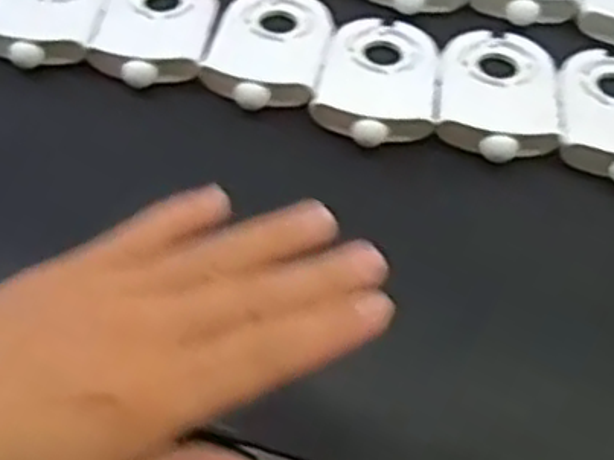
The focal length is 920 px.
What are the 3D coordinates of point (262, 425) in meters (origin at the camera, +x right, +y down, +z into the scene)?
(-0.020, 0.087, 0.405)

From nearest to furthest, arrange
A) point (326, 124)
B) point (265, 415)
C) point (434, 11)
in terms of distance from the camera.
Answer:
point (265, 415), point (326, 124), point (434, 11)

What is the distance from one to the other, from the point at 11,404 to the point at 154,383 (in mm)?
39

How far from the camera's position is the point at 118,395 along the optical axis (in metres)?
0.249

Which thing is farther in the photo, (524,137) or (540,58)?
(540,58)

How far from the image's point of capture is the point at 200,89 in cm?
46.5

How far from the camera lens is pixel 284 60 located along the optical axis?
18.46 inches

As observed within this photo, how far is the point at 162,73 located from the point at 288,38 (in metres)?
0.071

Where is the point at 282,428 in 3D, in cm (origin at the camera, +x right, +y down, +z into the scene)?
(-1.1, 8.8, 40.6)

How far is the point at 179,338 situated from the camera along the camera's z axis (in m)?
0.264

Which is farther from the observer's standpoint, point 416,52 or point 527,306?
point 416,52

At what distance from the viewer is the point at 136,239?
0.954 feet

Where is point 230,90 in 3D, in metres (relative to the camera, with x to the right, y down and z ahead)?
(-0.038, -0.069, 0.457)

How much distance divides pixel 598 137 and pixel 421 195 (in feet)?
0.287

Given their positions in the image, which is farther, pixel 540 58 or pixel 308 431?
pixel 540 58

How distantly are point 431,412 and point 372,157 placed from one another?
0.124m

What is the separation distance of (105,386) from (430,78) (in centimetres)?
27.7

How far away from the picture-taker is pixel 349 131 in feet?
1.457

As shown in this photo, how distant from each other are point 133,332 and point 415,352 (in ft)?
0.608

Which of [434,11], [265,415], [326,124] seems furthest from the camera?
[434,11]

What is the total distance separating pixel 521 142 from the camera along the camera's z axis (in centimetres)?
44.0

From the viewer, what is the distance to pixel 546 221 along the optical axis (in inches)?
17.00

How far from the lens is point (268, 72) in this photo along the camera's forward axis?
0.463 m
